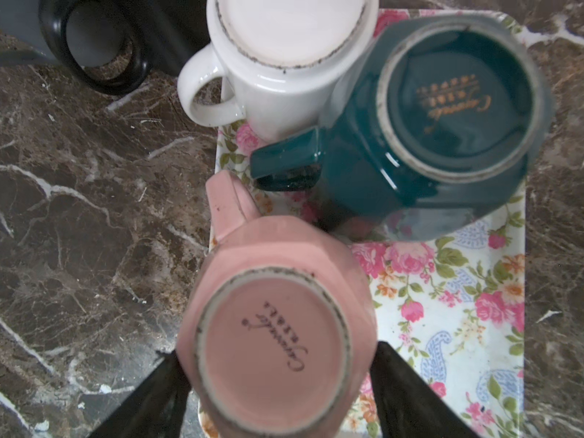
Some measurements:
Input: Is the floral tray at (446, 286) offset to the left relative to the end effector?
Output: No
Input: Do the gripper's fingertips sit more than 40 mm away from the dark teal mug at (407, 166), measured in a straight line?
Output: Yes
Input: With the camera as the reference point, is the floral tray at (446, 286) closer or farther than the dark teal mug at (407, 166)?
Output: farther
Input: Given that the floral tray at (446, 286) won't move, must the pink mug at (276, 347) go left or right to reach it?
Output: right
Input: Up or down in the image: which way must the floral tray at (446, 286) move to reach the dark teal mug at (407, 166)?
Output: up
